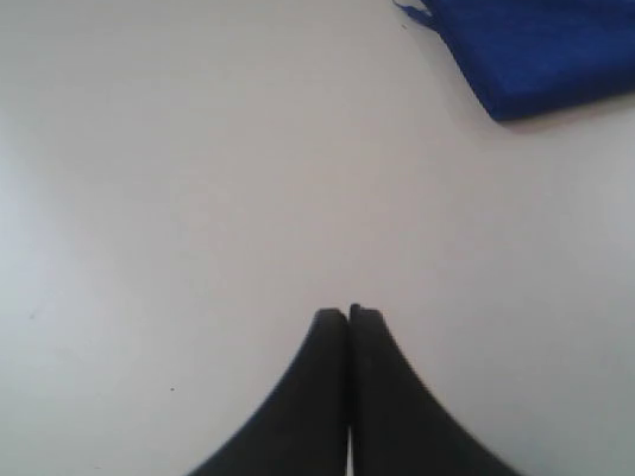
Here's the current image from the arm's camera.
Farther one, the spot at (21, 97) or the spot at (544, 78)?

The spot at (21, 97).

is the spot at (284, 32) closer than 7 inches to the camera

No.

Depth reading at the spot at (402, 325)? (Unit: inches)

9.8 inches.

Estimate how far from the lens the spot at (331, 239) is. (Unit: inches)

11.2 inches.

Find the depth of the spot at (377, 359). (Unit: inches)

3.7 inches.

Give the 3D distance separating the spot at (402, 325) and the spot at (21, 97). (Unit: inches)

12.2 inches.

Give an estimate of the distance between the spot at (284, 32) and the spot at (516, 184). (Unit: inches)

8.2 inches.

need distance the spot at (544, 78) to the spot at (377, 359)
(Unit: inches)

10.5 inches.

